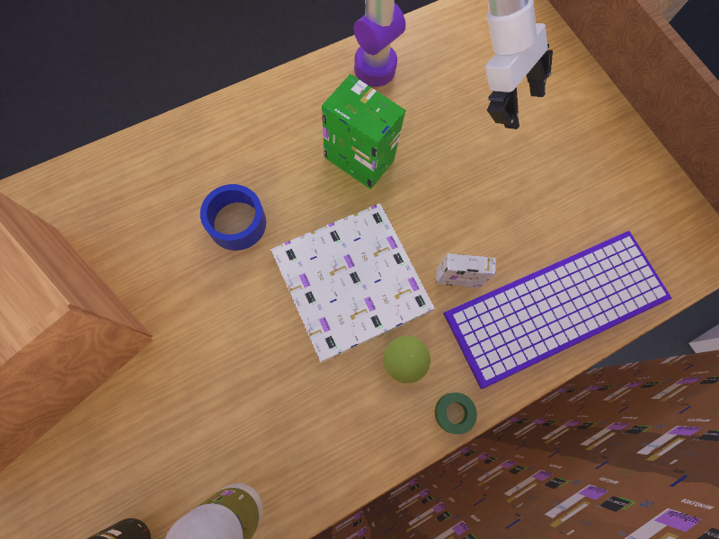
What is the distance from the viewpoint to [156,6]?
192.4cm

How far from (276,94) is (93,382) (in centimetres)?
56.6

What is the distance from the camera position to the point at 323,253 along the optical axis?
29.28 inches

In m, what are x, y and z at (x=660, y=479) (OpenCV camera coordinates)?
(0.397, 0.277, 0.620)

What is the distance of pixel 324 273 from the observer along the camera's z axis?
2.410 feet

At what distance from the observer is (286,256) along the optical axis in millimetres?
740

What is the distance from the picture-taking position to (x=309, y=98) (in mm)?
861

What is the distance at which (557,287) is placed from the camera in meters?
0.763

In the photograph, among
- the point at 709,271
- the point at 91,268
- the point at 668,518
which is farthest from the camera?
the point at 709,271

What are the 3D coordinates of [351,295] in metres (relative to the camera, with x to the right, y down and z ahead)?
(-0.012, 0.040, 0.727)

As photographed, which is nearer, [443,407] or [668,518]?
[668,518]

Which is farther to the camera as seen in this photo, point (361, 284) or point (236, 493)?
point (361, 284)

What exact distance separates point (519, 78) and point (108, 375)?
70.9 centimetres

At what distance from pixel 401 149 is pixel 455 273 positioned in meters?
0.268

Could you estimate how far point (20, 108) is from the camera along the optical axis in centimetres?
176.3

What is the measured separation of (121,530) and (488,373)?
542 mm

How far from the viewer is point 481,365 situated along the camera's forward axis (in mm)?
721

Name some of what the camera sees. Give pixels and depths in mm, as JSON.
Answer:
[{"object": "keyboard", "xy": [554, 308], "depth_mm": 755}, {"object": "box", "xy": [360, 130], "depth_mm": 674}]
